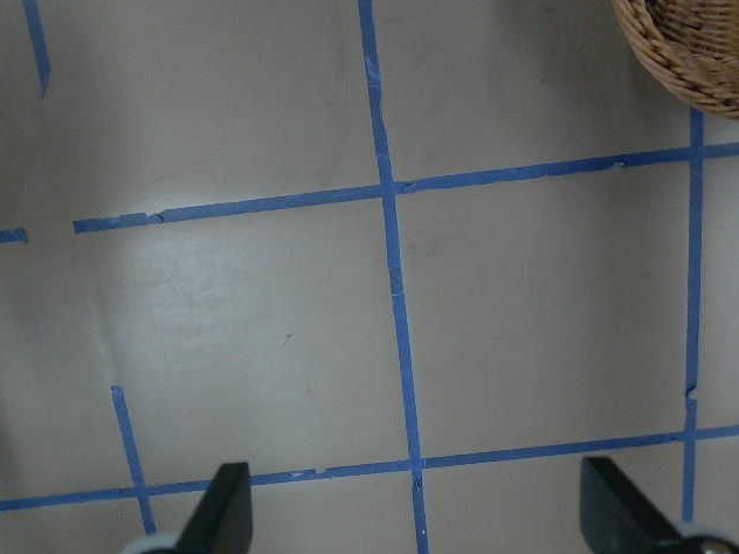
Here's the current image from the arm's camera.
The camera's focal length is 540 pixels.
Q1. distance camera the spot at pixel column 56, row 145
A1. 0.414 m.

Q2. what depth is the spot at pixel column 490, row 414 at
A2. 0.462 m.

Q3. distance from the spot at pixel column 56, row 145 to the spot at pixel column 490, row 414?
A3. 0.407 m.

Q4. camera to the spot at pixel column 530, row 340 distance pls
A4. 0.446 m.

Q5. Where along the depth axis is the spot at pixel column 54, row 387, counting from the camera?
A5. 0.461 m.

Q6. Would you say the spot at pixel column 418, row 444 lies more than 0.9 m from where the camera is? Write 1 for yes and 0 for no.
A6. 0

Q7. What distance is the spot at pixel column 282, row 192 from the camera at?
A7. 0.420 m.

